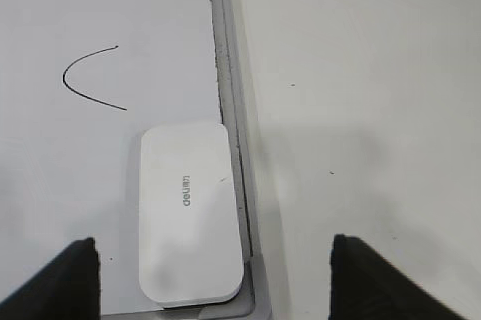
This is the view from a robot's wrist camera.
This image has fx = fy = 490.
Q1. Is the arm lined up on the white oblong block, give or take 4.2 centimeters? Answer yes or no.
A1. No.

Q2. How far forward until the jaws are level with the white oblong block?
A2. 17.5 centimeters.

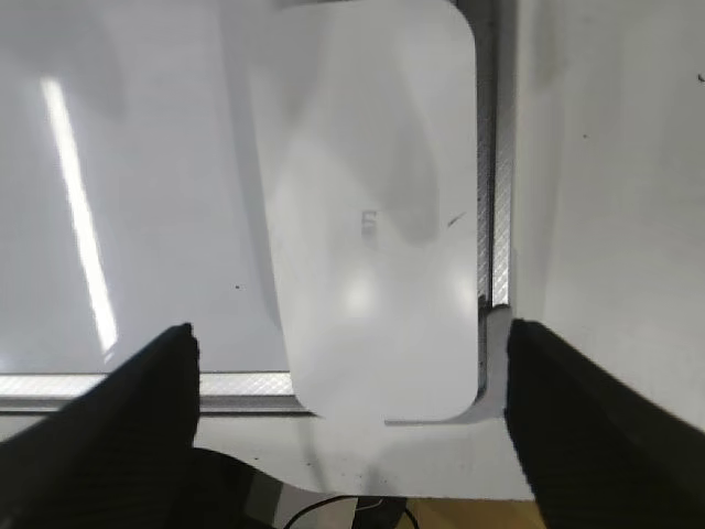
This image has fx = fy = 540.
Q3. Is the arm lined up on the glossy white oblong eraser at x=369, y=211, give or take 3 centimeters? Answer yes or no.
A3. Yes.

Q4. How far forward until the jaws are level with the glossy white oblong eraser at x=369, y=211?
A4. 5.0 centimeters.

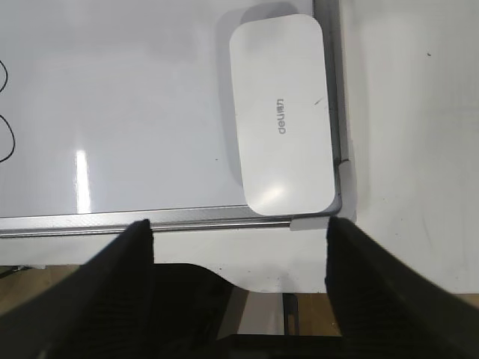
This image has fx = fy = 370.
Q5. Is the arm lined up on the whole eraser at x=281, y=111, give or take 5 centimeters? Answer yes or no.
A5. Yes.

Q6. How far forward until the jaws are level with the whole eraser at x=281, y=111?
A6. 14.1 centimeters.

